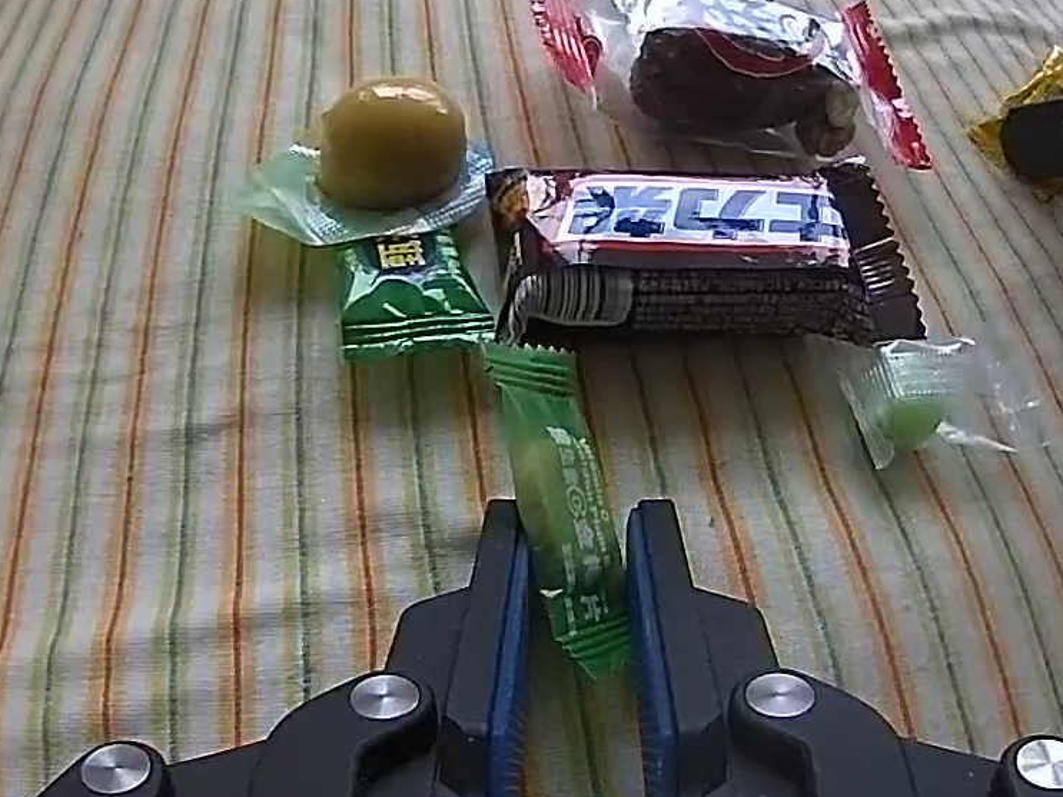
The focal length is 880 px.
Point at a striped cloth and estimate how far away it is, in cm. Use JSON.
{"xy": [43, 475], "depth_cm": 12.1}
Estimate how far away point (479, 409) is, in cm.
14.1
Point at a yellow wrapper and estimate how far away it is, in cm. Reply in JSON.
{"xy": [1053, 69], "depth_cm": 20.2}
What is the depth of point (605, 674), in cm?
11.4
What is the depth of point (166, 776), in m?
0.06
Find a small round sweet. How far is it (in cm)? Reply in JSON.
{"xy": [394, 139], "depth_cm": 15.6}
